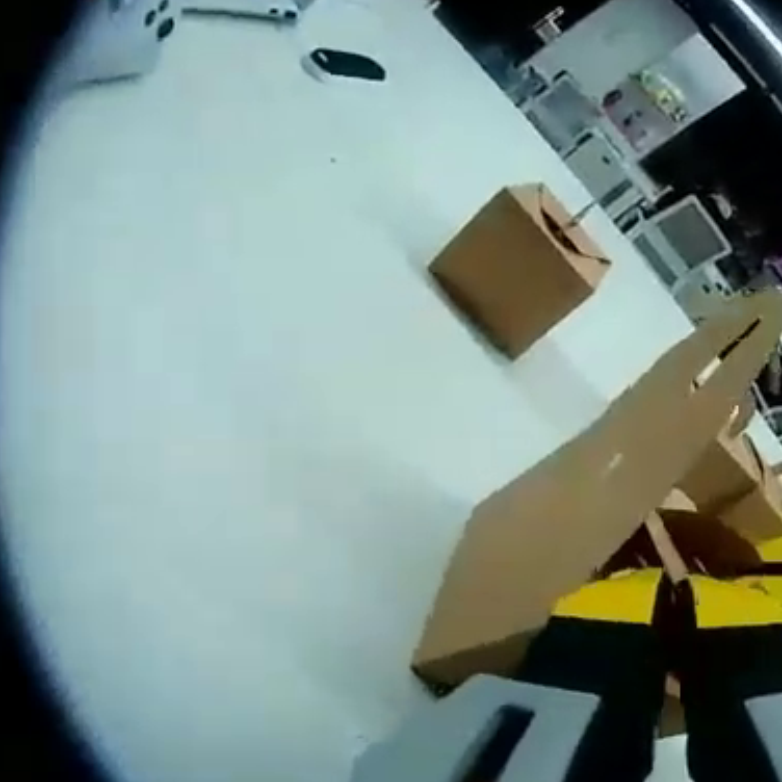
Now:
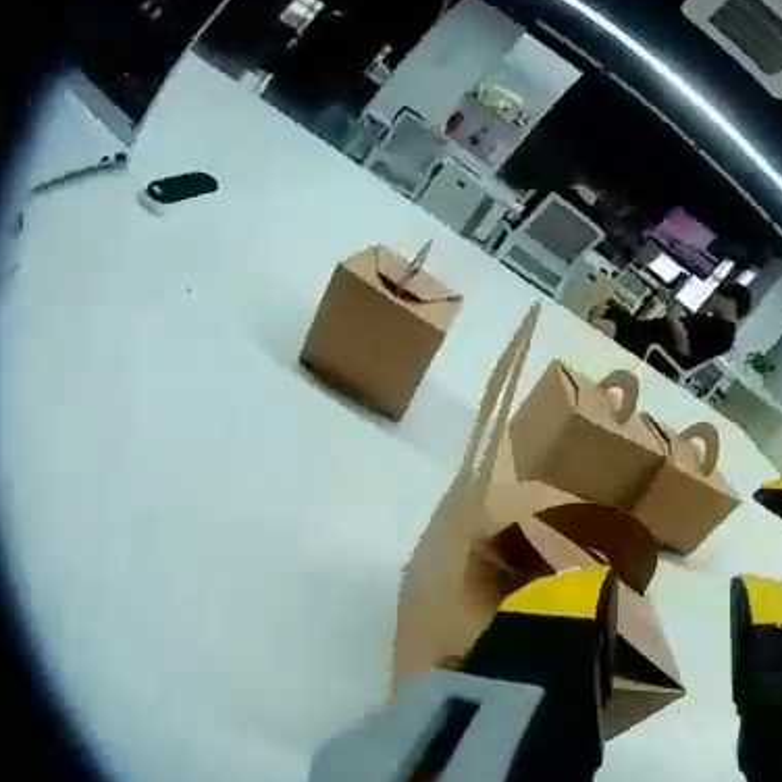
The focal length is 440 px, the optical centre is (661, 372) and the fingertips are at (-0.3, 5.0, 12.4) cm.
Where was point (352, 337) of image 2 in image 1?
[496, 264]
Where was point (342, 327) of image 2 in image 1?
[488, 251]
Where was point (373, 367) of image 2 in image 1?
[507, 300]
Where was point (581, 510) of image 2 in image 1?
[691, 518]
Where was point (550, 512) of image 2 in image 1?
[669, 513]
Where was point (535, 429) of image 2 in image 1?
[644, 416]
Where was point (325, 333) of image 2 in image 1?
[466, 251]
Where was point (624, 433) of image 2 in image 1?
[731, 450]
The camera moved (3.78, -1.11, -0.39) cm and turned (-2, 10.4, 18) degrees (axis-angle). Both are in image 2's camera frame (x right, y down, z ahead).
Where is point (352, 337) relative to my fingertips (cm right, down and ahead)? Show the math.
Same point in image 1: (496, 264)
Lens distortion: too large to triangulate
Depth by eye: about 24.7 cm
Right of the camera: about -21.2 cm
Down from the camera: about -2.4 cm
Offset = (right, down, depth) - fingertips = (-21.2, -2.4, 24.7) - (-0.3, 5.0, 12.4) = (-20.9, -7.4, 12.3) cm
Between the fingers? no
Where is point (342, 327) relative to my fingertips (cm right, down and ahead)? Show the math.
Same point in image 1: (488, 251)
Lens distortion: too large to triangulate
Depth by eye: about 24.1 cm
Right of the camera: about -21.8 cm
Down from the camera: about -3.1 cm
Offset = (right, down, depth) - fingertips = (-21.8, -3.1, 24.1) - (-0.3, 5.0, 12.4) = (-21.5, -8.1, 11.7) cm
Between the fingers? no
